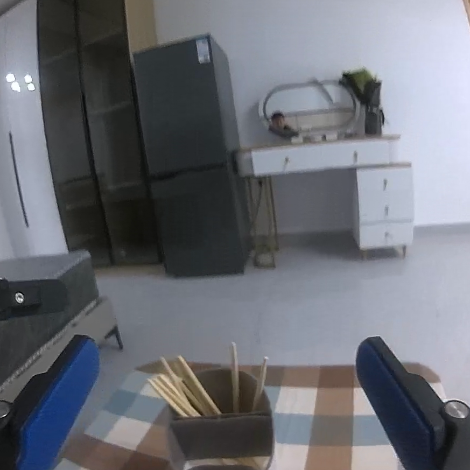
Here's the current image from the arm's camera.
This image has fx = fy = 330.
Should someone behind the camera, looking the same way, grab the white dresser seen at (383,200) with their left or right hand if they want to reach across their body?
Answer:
Left.
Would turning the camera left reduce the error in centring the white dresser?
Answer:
No.
